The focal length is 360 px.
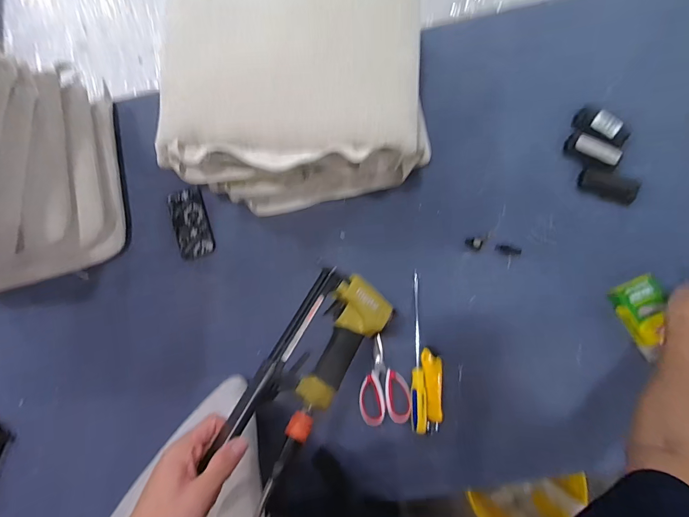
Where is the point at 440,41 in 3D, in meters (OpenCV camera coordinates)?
(0.217, -0.490, 0.810)

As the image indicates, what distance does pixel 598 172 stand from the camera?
74.2cm

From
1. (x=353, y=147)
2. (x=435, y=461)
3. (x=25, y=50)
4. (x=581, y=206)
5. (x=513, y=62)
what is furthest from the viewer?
(x=25, y=50)

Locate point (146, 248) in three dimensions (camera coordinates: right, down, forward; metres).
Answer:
(-0.450, -0.022, 0.815)

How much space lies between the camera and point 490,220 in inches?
30.15

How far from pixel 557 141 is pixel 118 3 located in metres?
1.35

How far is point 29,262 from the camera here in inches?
27.18

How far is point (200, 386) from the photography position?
0.80m

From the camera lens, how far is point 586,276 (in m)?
0.71

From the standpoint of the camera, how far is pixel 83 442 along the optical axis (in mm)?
803

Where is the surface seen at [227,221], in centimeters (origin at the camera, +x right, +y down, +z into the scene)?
(-26.3, -8.3, 80.4)

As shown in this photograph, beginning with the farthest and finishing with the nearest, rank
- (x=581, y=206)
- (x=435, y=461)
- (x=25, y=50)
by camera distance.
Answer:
(x=25, y=50), (x=581, y=206), (x=435, y=461)

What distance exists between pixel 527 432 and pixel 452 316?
251 millimetres

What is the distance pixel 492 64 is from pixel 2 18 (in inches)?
59.06

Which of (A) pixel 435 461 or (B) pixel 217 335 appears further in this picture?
(B) pixel 217 335

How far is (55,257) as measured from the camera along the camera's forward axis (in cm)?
72.4

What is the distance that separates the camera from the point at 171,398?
30.75 inches

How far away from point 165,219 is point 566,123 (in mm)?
910

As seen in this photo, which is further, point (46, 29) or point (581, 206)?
point (46, 29)

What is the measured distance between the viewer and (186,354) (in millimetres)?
790

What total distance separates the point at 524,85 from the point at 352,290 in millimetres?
651

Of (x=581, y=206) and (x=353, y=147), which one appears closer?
(x=353, y=147)

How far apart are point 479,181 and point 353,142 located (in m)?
0.33
